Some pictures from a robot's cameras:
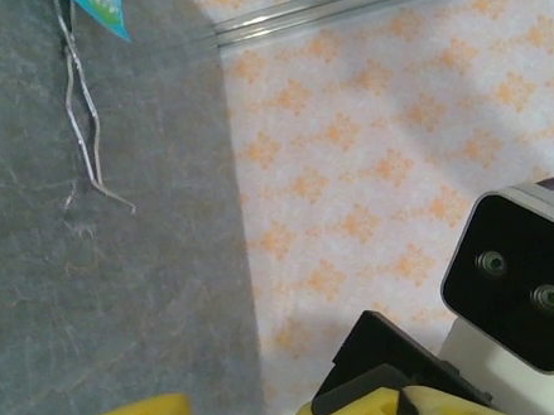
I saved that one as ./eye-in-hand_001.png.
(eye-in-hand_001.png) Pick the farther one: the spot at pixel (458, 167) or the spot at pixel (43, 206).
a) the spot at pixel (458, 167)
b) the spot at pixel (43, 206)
a

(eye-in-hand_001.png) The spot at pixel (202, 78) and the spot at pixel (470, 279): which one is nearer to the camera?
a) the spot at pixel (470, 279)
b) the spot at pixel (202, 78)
a

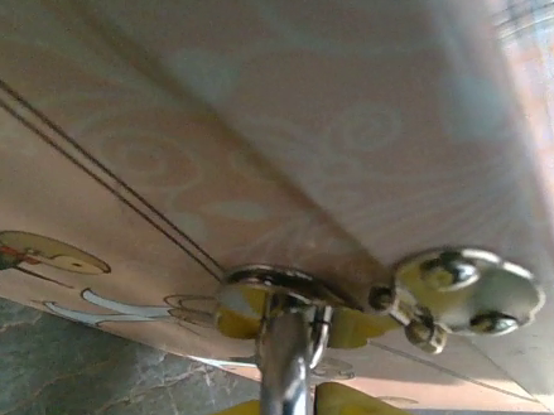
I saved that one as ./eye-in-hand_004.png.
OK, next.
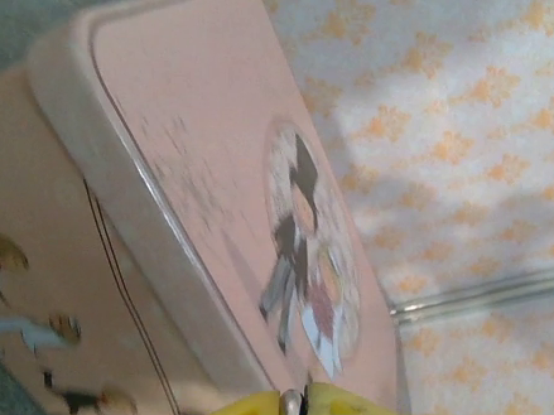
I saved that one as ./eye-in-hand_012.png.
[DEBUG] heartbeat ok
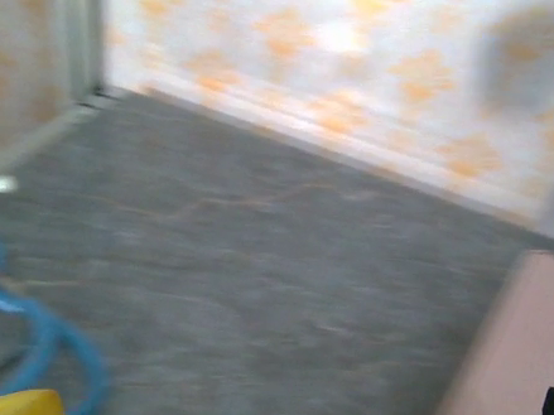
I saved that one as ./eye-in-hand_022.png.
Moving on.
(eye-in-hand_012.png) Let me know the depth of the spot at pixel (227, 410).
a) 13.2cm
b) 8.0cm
b

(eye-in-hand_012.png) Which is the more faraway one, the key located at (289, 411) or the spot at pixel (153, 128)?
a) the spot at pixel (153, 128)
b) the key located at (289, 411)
a

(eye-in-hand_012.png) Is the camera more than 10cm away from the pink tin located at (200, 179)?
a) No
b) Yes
b

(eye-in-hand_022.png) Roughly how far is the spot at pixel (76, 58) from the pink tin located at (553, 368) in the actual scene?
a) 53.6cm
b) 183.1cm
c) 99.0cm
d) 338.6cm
a

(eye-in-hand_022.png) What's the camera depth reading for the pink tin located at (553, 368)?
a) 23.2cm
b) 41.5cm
a

